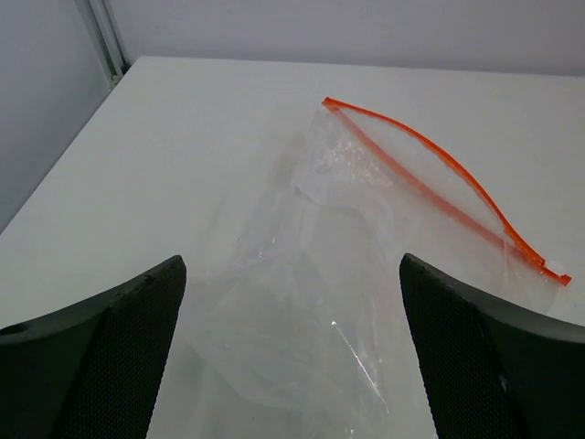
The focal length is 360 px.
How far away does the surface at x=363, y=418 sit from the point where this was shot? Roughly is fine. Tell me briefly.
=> Relative to the camera, the surface at x=363, y=418 sits at a depth of 0.22 metres.
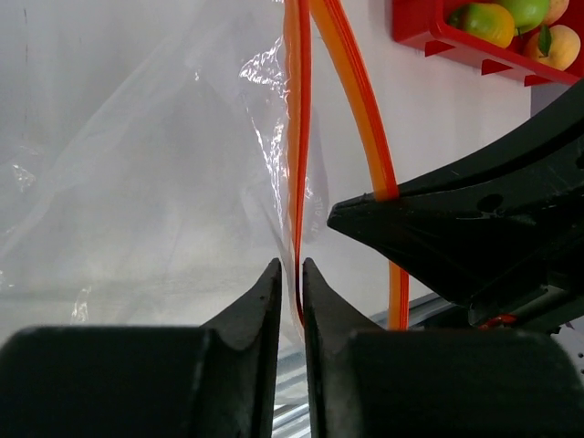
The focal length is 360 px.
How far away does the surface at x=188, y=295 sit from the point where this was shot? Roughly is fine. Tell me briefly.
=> Relative to the camera, the surface at x=188, y=295 sits at a depth of 0.34 metres.
